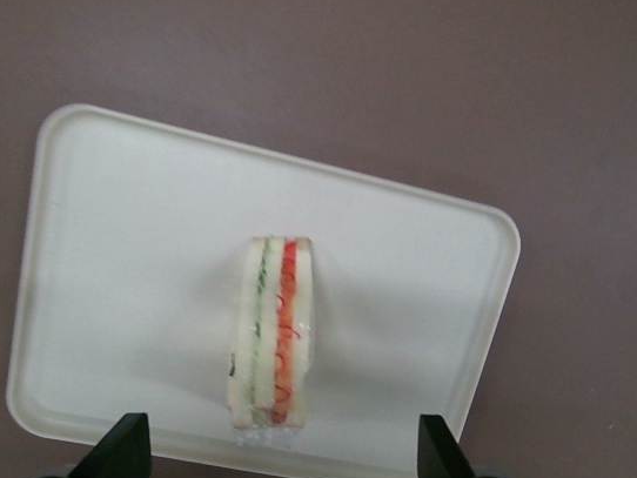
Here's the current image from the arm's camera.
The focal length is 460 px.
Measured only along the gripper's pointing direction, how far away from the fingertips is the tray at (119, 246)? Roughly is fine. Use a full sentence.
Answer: Moving straight along its axis, the tool tip reaches the level of the tray after 8 in.
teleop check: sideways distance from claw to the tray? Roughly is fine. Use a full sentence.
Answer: The side offset from the fingertips to the tray works out to 6 in left.
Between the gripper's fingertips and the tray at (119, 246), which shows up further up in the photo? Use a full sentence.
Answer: In the photo, the tray at (119, 246) appears further up.
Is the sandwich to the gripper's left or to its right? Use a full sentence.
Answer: To center on the sandwich, the arm must translate left.
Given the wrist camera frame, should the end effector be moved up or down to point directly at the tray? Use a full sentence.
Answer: To point straight at the tray, the robot's hand shifts in its camera picture up.
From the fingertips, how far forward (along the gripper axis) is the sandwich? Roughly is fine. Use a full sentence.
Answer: Looking down the gripper's axis, the fingertips are behind the sandwich by 6 in.
